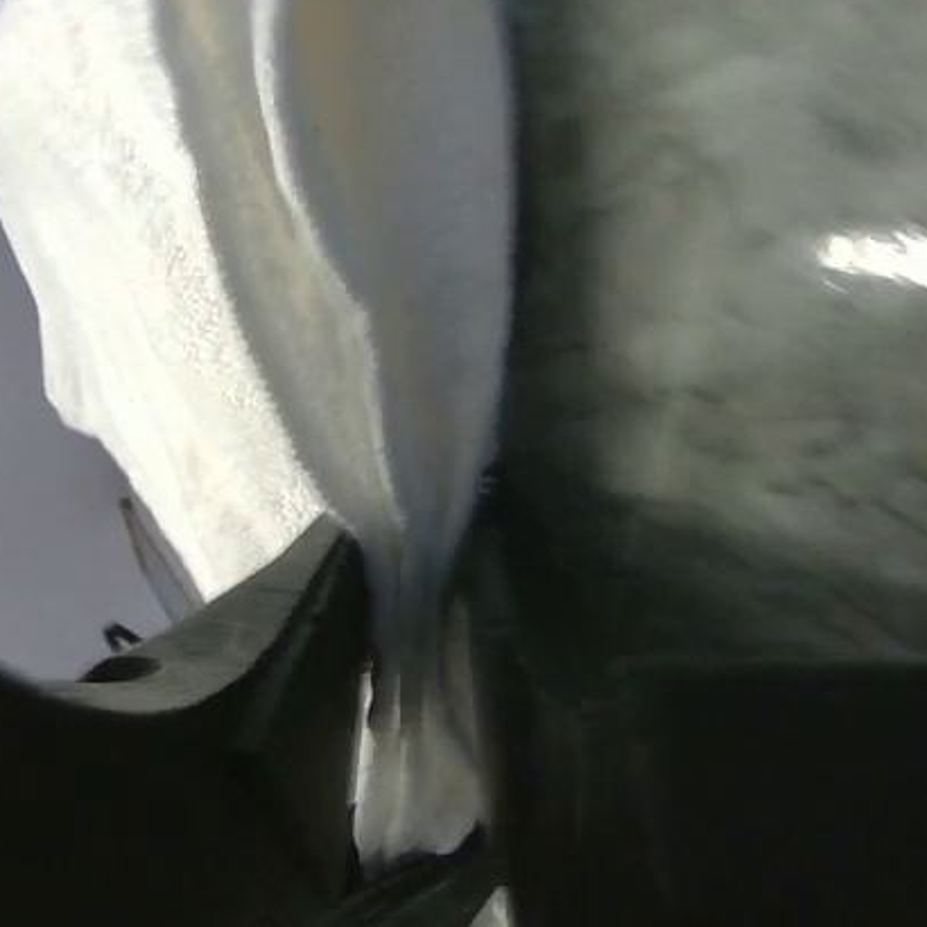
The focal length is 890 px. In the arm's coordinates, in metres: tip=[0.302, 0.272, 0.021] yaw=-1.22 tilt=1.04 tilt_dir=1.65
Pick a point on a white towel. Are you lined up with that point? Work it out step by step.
White towel: at (234, 84)
Spot straight below the gripper: (471, 487)
Error right in the image ~ -0.011 m
Error up in the image ~ 0.070 m
Image right, in the arm's axes = (cos(yaw), sin(yaw)) = (cos(-1.22), sin(-1.22)) = (0.344, -0.939)
Image up, in the arm's axes = (-sin(yaw), cos(yaw)) = (0.939, 0.344)
Move = error right * image right + error up * image up = -0.011 * (0.344, -0.939) + 0.070 * (0.939, 0.344) = (0.062, 0.034) m
New position = tip + move = (0.302, 0.272) + (0.062, 0.034) = (0.364, 0.306) m
Length of the move = sqrt(0.062**2 + 0.034**2) = 0.071 m
Lined up (within 0.02 m)? 0.071 >= 0.02, so no
